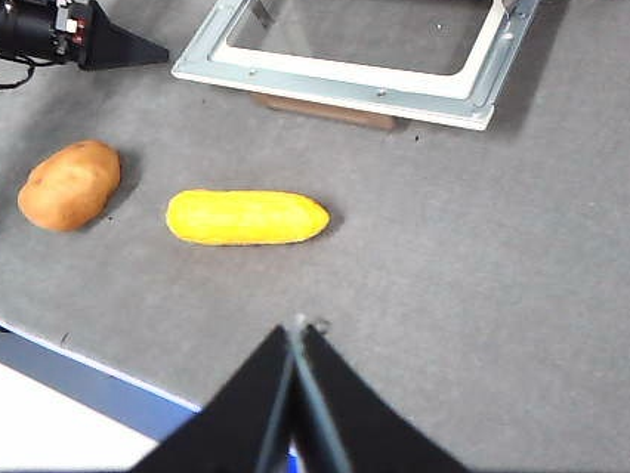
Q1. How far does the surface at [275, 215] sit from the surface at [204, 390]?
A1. 0.140 m

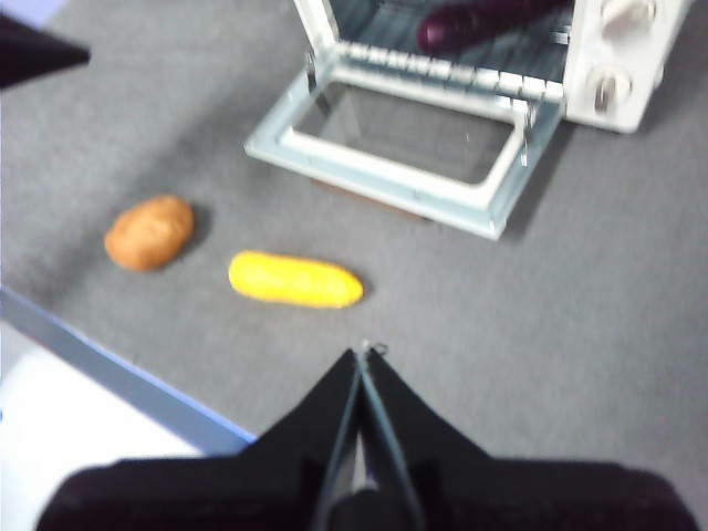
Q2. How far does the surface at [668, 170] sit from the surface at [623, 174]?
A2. 0.039 m

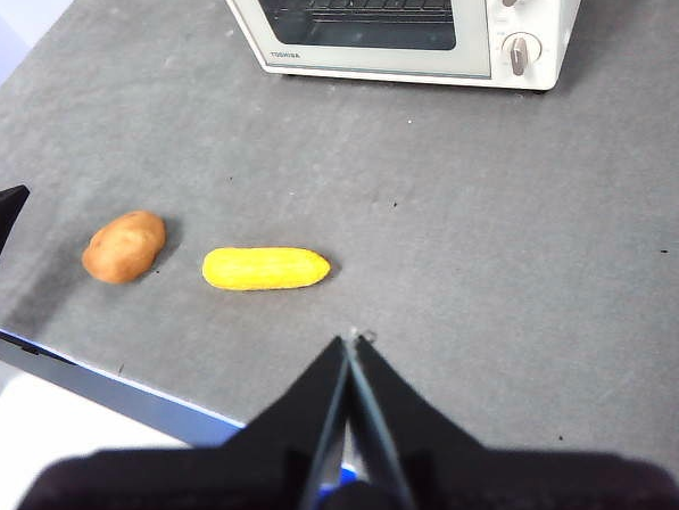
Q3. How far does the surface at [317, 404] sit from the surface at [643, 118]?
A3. 0.535 m

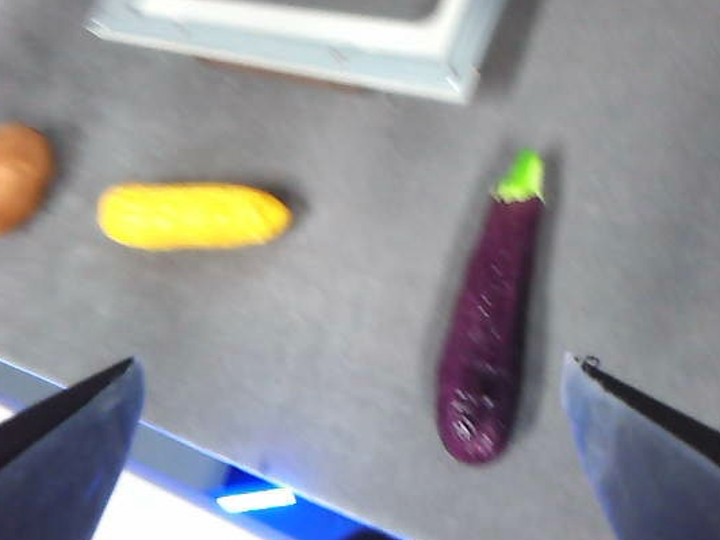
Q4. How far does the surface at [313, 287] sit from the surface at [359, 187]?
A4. 0.072 m

